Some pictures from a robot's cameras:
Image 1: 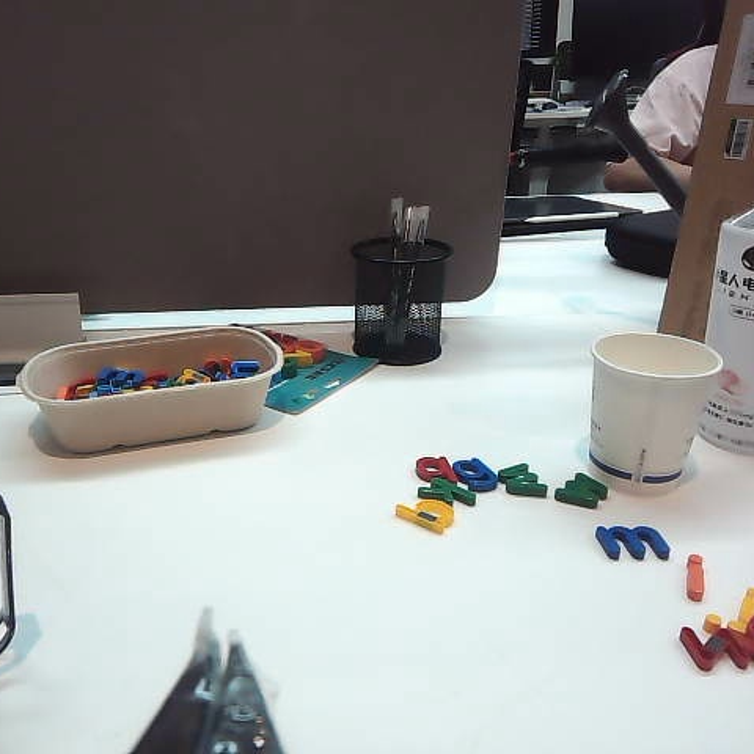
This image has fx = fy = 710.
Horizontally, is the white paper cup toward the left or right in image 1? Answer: right
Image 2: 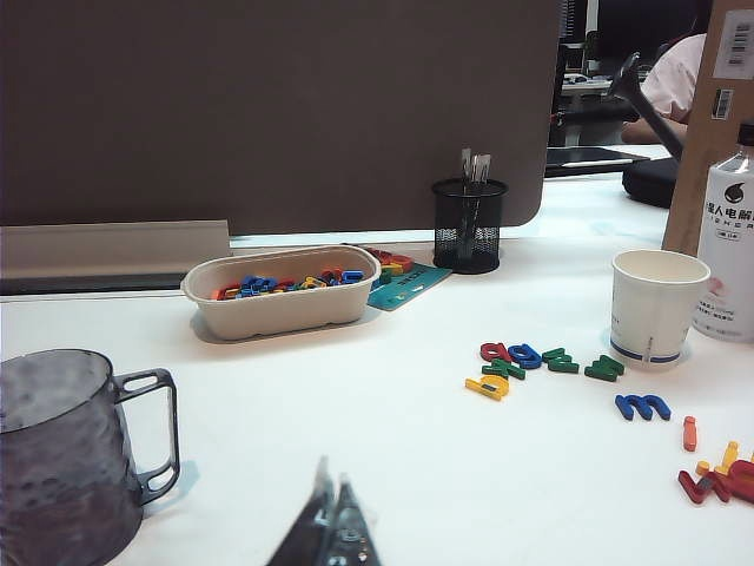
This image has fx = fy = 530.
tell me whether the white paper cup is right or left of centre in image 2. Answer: right
